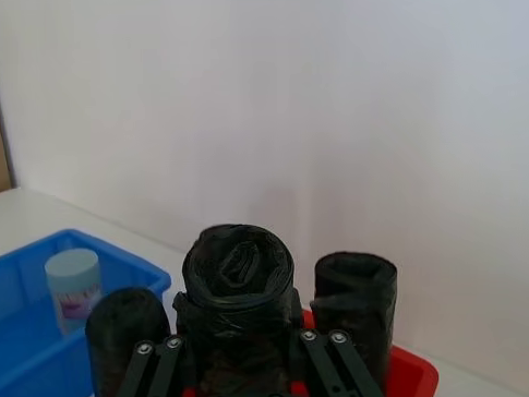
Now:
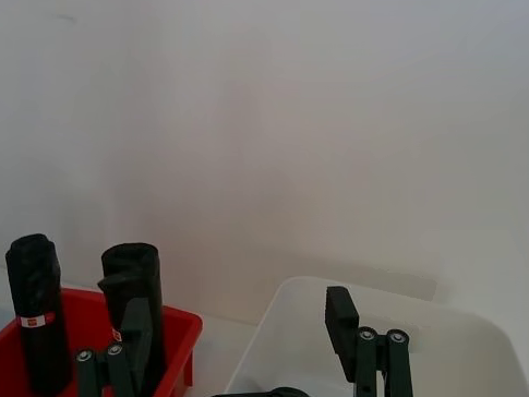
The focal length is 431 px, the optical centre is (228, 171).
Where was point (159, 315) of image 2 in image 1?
[386, 360]
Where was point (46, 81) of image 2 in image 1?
[243, 45]
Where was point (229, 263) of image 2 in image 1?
[468, 292]
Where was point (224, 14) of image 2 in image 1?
out of view
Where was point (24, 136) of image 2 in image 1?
[214, 111]
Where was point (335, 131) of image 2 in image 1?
out of view
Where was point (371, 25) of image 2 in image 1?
out of view
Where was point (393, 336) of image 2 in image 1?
on the gripper
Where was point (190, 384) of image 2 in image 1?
out of view
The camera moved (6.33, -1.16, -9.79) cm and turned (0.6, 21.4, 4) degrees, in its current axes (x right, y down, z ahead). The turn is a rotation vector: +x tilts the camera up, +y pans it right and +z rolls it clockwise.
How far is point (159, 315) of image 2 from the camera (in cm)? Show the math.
Same point in image 1: (386, 360)
Lens distortion: small
Without the rotation = (386, 360) rotated by (-0.6, -21.4, -4) degrees = (231, 347)
Shift in x = 231 − 159 = 72 px
Pixels from centre = 231 − 228 = 3 px
Depth = (focal length × move right − pixels from centre × move ahead) / shift = (431 × 6.33 − 3 × (-9.79)) / 72 = (2728.23 − (-29.37)) / 72 = 2757.6 / 72 = 38.3 cm
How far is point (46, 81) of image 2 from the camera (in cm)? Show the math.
Same point in image 1: (243, 45)
Lens distortion: small
Without the rotation = (243, 45) rotated by (-0.6, -21.4, -4) degrees = (67, 47)
Shift in y = 47 − 81 = -34 px
Pixels from centre = 47 − 171 = -124 px
Depth = (focal length × move down − pixels from centre × move ahead) / shift = (431 × (-1.16) − (-124) × (-9.79)) / (-34) = (-499.96 − 1213.96) / (-34) = -1713.92 / (-34) = 50.4 cm
